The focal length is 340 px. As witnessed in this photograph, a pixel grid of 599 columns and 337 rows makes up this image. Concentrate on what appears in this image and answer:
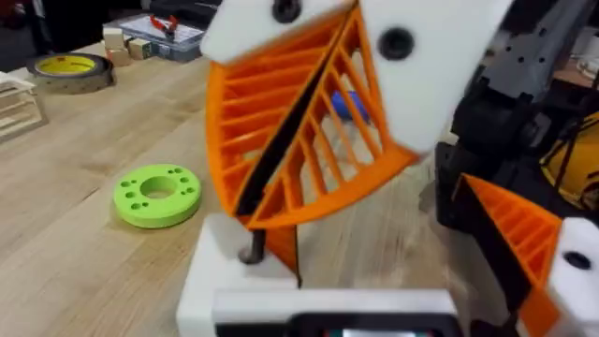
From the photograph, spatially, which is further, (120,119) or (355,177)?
(120,119)

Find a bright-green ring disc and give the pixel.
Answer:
(158,193)

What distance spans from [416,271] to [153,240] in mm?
271

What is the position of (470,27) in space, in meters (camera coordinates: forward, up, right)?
(0.114, 0.048, 0.058)

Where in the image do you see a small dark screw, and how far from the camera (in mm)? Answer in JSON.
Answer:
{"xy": [253, 252], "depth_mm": 103}

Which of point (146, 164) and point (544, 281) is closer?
point (544, 281)

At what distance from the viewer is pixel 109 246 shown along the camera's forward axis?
32.5 cm

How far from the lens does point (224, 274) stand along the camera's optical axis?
96 mm

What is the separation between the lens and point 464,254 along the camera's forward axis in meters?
0.39

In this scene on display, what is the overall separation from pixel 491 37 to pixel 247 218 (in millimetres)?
114

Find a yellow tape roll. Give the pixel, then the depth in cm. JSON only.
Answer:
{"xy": [70, 67], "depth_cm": 57.0}

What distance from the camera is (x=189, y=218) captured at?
1.205 ft

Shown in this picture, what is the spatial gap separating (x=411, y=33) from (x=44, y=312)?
0.32 metres

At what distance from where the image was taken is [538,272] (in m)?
0.13

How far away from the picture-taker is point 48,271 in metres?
0.30

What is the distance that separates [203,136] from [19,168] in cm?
21.6

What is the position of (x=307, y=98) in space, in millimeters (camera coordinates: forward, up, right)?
(137, 29, 4)

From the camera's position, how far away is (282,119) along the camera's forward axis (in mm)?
136

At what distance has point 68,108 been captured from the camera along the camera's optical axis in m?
0.50
